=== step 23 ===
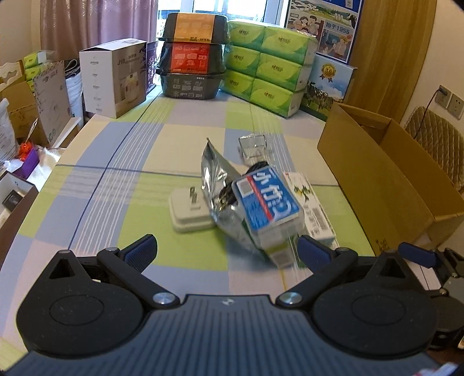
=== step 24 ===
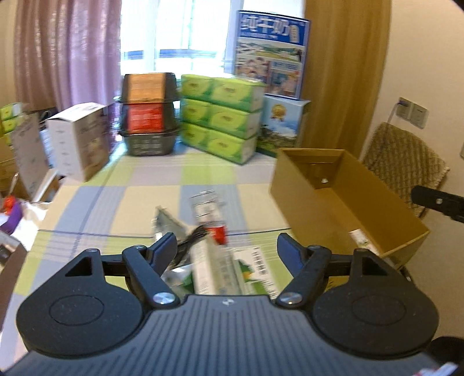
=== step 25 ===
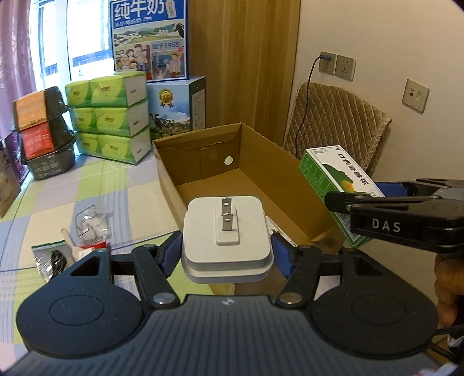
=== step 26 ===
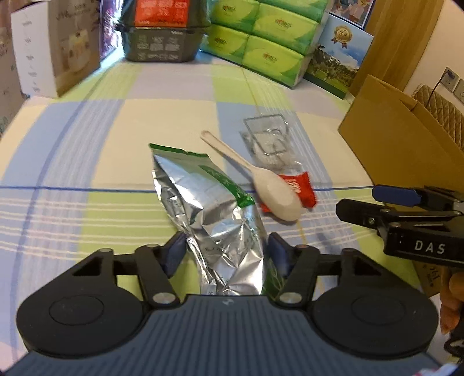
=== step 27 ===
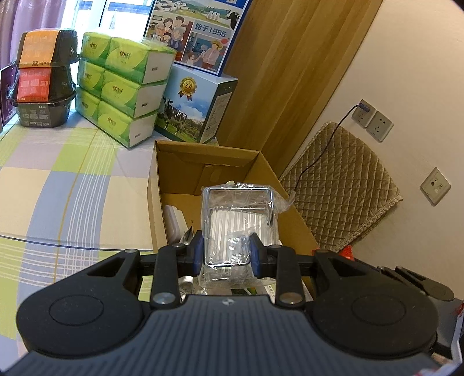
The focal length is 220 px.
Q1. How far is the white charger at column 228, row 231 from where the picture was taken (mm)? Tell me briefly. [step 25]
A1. Looks like 133mm.

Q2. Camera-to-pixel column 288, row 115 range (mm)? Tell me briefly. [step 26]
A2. It's 351mm away.

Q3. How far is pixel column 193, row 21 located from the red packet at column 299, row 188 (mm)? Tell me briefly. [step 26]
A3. Around 371mm, point to point.

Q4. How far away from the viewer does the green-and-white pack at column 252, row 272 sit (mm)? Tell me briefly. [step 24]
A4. The green-and-white pack at column 252, row 272 sits about 326mm away.

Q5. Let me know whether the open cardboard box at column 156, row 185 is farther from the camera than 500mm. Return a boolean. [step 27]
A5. false

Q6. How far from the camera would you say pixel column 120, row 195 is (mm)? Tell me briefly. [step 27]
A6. The camera is 389mm from pixel column 120, row 195.

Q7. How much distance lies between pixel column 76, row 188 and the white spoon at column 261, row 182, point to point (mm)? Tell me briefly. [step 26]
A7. approx 190mm

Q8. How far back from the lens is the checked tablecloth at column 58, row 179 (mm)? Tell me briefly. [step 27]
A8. It's about 343mm away.

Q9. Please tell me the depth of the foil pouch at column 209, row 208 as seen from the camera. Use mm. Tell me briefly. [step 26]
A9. The depth is 138mm.

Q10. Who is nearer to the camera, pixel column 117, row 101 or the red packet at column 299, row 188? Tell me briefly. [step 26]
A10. The red packet at column 299, row 188 is nearer the lens.

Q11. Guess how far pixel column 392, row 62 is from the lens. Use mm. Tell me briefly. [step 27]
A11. Pixel column 392, row 62 sits about 522mm away.

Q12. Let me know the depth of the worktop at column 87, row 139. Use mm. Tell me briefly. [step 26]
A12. Somewhere near 226mm.

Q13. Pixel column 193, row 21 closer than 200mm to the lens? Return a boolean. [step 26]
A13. false

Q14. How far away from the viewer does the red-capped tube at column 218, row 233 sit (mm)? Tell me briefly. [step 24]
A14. Somewhere near 410mm.

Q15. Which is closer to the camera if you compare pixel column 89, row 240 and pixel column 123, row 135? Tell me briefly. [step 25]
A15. Pixel column 89, row 240 is closer to the camera.

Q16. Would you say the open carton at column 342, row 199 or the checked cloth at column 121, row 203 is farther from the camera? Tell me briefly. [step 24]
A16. The open carton is farther.

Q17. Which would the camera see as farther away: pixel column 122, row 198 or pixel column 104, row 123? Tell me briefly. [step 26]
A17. Pixel column 104, row 123 is further away.

